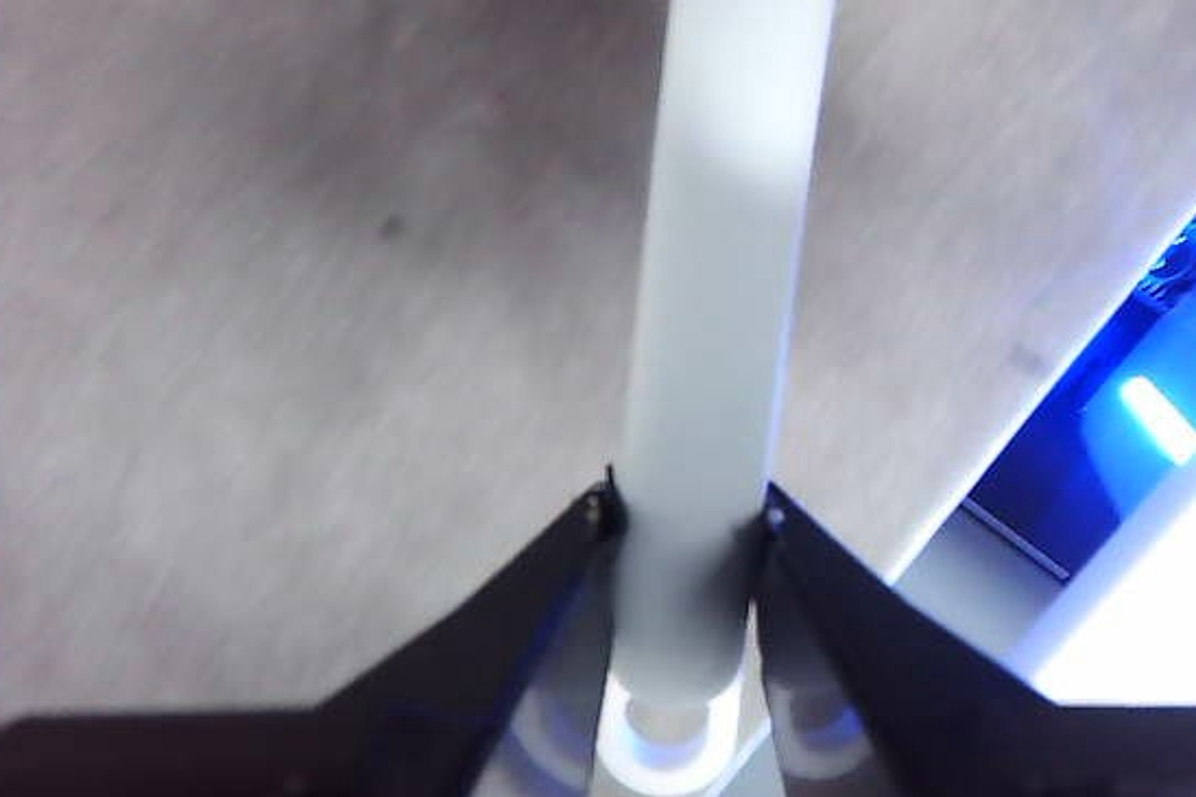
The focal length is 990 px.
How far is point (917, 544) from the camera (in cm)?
23.5
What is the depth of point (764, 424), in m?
0.113
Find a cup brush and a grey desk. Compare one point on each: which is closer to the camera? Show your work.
Cup brush: pixel (734, 208), depth: about 10.9 cm
Grey desk: pixel (278, 228), depth: about 25.5 cm
Depths: 10.9 < 25.5
Answer: cup brush
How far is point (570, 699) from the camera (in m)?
0.104
